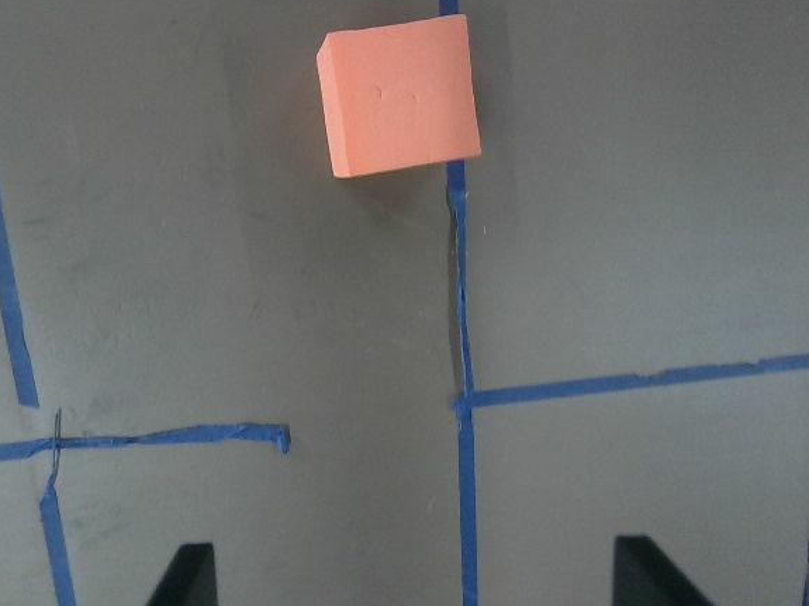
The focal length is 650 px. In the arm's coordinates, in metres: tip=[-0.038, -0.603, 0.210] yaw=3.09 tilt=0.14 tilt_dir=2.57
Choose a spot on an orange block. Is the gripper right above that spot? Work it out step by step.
Orange block: at (397, 97)
Where the gripper would land: (339, 361)
Gap right in the picture ≈ 0.023 m
Gap up in the picture ≈ 0.131 m
Picture right, in the arm's axes = (cos(yaw), sin(yaw)) = (cos(3.09), sin(3.09)) = (-0.999, 0.052)
Picture up, in the arm's axes = (-sin(yaw), cos(yaw)) = (-0.052, -0.999)
Move = gap right × picture right + gap up × picture up = 0.023 × (-0.999, 0.052) + 0.131 × (-0.052, -0.999) = (-0.030, -0.130) m
New position = tip + move = (-0.038, -0.603) + (-0.030, -0.130) = (-0.068, -0.733) m
Distance to move = √((-0.030)² + (-0.130)²) = 0.133 m
Lined up (within 0.02 m)? 0.133 ≥ 0.02, so no
